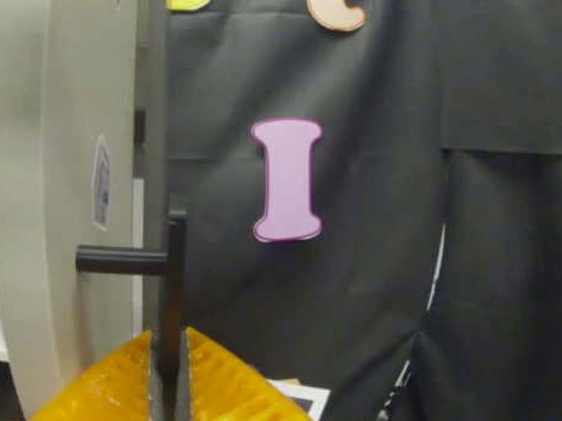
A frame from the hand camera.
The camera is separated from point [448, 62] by 93.2 cm.
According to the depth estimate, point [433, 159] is 101.2 cm from the camera.
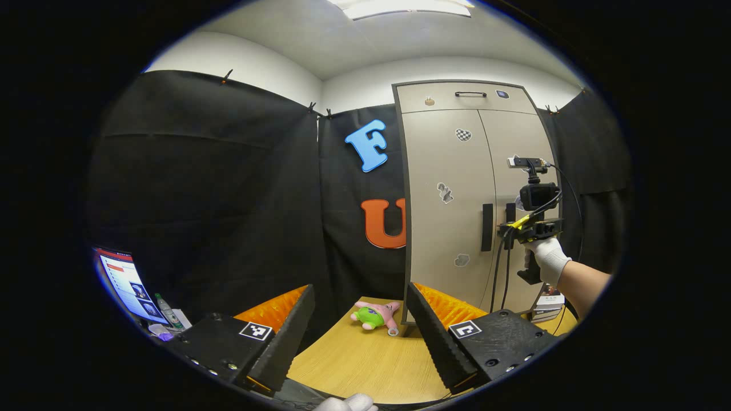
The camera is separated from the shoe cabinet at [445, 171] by 46.0 cm.
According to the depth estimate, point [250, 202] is 68.0 cm from the camera.
